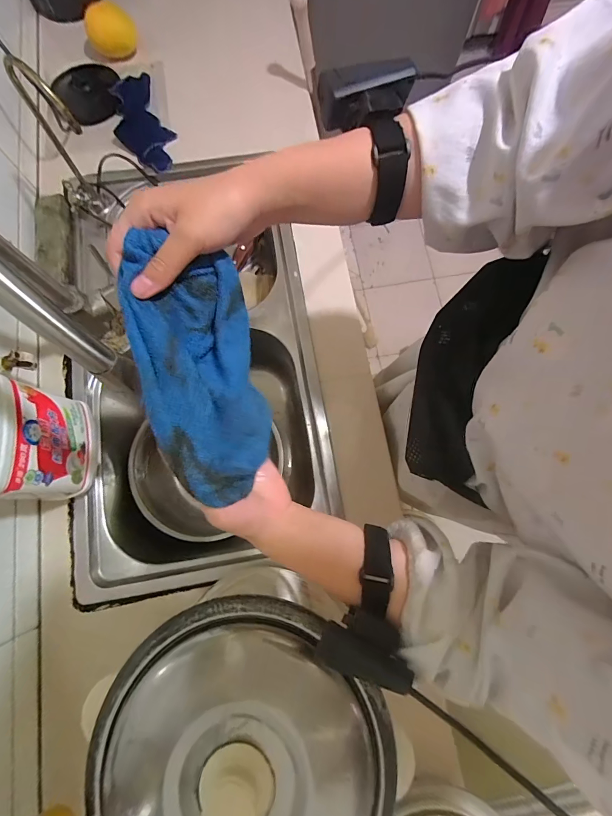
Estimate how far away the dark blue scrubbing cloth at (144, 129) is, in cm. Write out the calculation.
Endpoints: (120, 79), (163, 172)
True size ≈ 19.7 cm
Size in the image = √((163 − 120)² + (172 − 79)²) = 102 px
Focal length ≈ 360 px
Depth = focal length × true size ÷ size in the image = 360 × 19.7 ÷ 102 = 69.5 cm
